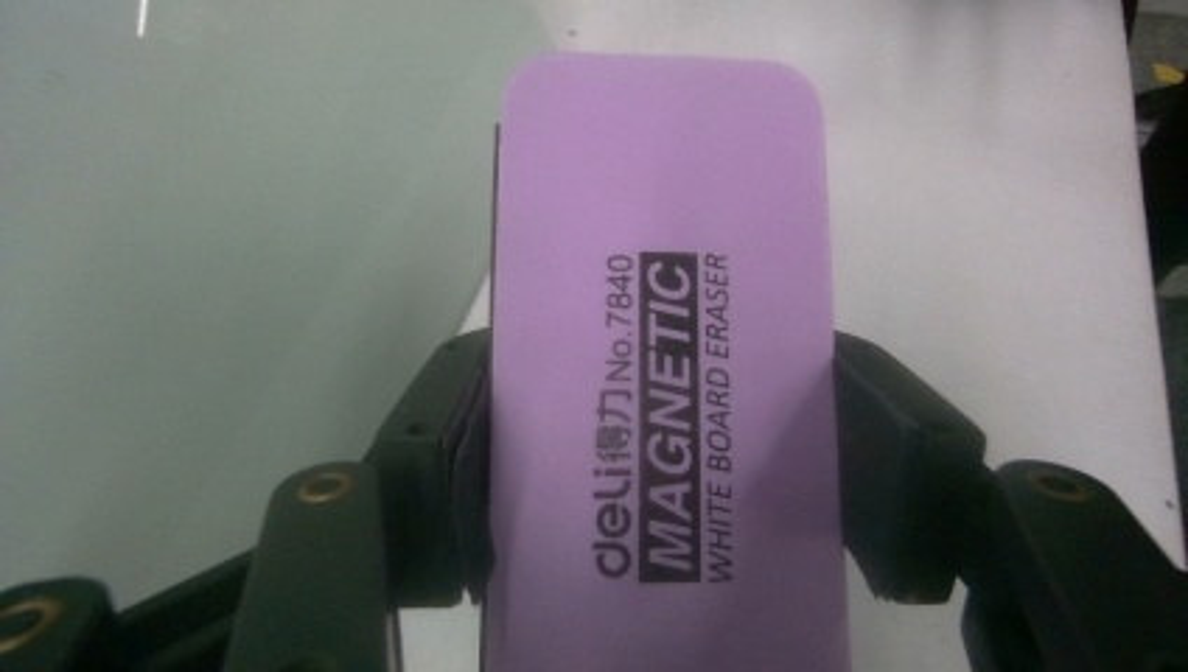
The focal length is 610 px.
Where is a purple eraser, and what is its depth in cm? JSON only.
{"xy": [665, 522], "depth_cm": 7.6}
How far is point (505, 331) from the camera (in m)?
0.080
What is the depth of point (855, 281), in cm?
18.2
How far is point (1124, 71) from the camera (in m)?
0.217
